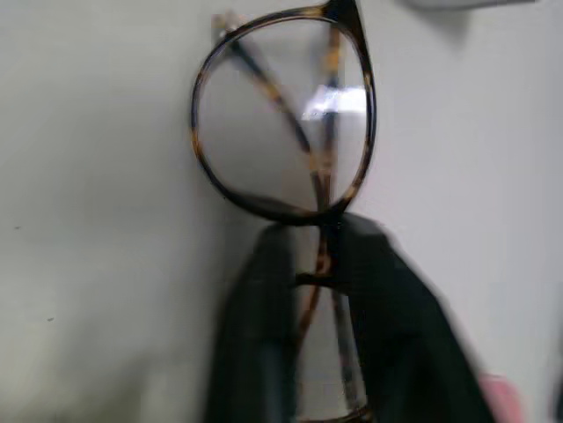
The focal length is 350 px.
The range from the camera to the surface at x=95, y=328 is 9.0 centimetres.
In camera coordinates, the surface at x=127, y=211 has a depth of 9.1 centimetres.
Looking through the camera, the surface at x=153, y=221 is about 9.5 centimetres away.
